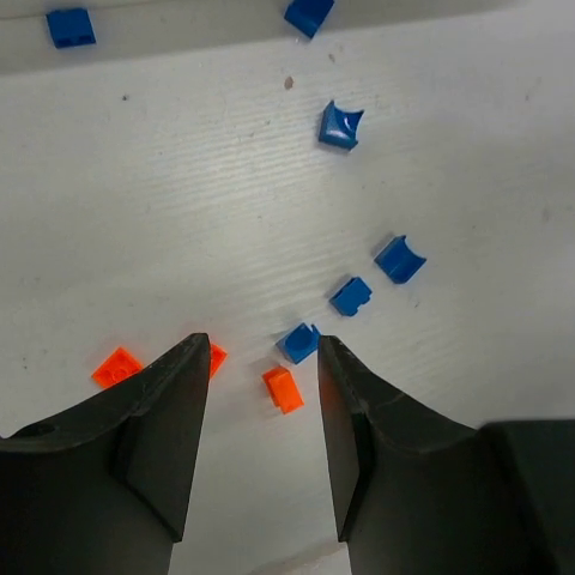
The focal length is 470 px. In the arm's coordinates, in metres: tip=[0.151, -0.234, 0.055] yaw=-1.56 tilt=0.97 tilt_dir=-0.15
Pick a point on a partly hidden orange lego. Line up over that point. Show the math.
Partly hidden orange lego: pixel (222, 356)
Where the gripper would land: (247, 340)
Gap right in the image ≈ -0.011 m
Gap up in the image ≈ -0.007 m
Image right, in the arm's axes = (cos(yaw), sin(yaw)) = (cos(-1.56), sin(-1.56)) = (0.011, -1.000)
Image up, in the arm's axes = (-sin(yaw), cos(yaw)) = (1.000, 0.011)
Move = gap right × image right + gap up × image up = -0.011 × (0.011, -1.000) + (-0.007) × (1.000, 0.011) = (-0.007, 0.011) m
Target = tip + move = (0.151, -0.234) + (-0.007, 0.011) = (0.144, -0.223) m
Length of the move = √((-0.007)² + 0.011²) = 0.013 m
Already lined up (within 0.02 m)? 0.013 < 0.02, so yes
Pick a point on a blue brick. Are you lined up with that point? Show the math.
Blue brick: pixel (71, 29)
Where the gripper would land: (247, 340)
Gap right in the image ≈ -0.071 m
Gap up in the image ≈ 0.123 m
Image right, in the arm's axes = (cos(yaw), sin(yaw)) = (cos(-1.56), sin(-1.56)) = (0.011, -1.000)
Image up, in the arm's axes = (-sin(yaw), cos(yaw)) = (1.000, 0.011)
Move = gap right × image right + gap up × image up = -0.071 × (0.011, -1.000) + 0.123 × (1.000, 0.011) = (0.122, 0.072) m
Target = tip + move = (0.151, -0.234) + (0.122, 0.072) = (0.273, -0.162) m
Length of the move = √(0.122² + 0.072²) = 0.142 m
Lined up (within 0.02 m)? 0.142 ≥ 0.02, so no
